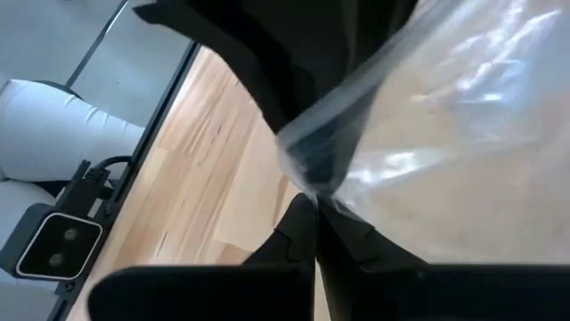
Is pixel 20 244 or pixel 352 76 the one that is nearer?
pixel 352 76

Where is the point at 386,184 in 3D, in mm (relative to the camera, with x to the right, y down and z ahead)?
(66, 15, 182)

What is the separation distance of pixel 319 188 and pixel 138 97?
1.693 m

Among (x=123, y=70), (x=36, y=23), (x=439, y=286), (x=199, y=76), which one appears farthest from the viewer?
(x=36, y=23)

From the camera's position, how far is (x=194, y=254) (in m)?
0.206

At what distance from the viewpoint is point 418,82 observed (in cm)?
20.6

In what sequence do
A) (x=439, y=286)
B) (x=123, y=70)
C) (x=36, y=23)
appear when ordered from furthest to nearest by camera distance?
1. (x=36, y=23)
2. (x=123, y=70)
3. (x=439, y=286)

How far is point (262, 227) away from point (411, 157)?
0.358ft

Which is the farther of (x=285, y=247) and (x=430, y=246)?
(x=430, y=246)

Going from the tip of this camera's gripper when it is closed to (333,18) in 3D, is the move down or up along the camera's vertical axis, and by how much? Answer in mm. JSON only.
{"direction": "up", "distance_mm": 50}

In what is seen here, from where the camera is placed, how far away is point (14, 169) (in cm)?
58.0

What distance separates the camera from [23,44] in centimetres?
230.4

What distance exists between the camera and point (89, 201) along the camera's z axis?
22.9 cm

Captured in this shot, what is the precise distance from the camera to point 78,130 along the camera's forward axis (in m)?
0.595

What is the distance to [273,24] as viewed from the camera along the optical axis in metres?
0.067

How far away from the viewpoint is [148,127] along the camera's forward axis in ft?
0.914

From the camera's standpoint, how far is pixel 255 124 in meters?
0.237

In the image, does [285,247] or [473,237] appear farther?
[473,237]

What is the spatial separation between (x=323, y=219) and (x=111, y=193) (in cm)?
23.8

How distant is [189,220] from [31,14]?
11.143ft

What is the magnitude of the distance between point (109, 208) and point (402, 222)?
0.233m

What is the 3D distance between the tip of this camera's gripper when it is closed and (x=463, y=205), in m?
0.109

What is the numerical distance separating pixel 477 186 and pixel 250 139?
0.516 ft

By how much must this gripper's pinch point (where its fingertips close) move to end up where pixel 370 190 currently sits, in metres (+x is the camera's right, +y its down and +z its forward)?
(0.046, 0.001, 0.075)

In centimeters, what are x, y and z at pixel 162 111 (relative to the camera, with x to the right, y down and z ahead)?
(-11.8, -4.8, 28.1)

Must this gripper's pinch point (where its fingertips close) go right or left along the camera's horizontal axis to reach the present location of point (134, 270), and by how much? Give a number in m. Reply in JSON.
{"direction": "left", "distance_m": 0.029}

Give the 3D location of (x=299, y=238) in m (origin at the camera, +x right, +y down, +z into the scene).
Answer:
(0.004, 0.019, 0.069)
